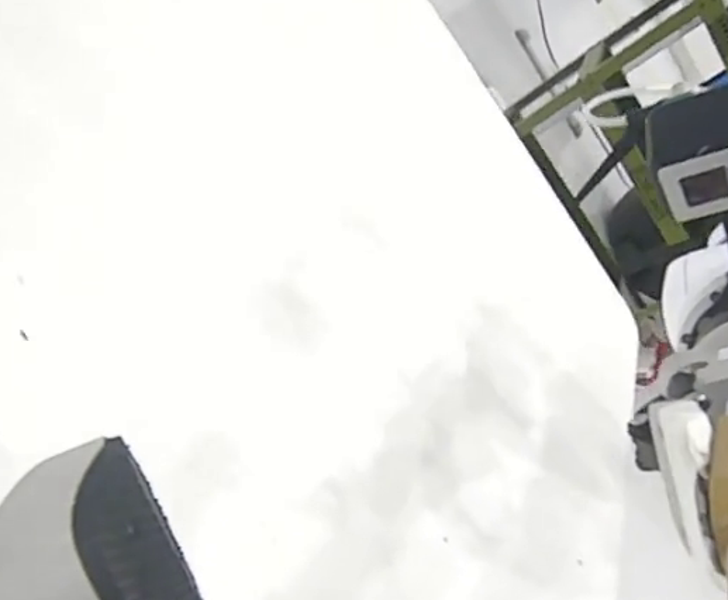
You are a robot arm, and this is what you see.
farther from viewpoint the point at column 642, row 271 vs the point at column 497, row 6 = point at column 497, row 6
more remote of the point at column 234, row 478 and the point at column 649, row 541 = point at column 649, row 541
relative depth the point at column 566, row 54 wrt the point at column 41, row 171 (m) = 3.08
the point at column 330, row 295 depth from viewpoint (m) = 0.38
the point at column 566, row 54 / the point at column 41, row 171 distance (m) = 3.45
point-to-point distance the point at column 234, row 478–the point at column 330, row 295 (m) = 0.13
